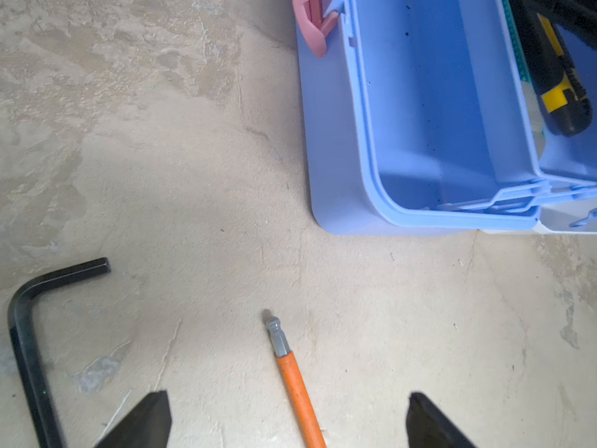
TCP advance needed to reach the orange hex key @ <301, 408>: 6 cm
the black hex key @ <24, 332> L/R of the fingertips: left
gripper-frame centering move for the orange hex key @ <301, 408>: right 1 cm, down 8 cm
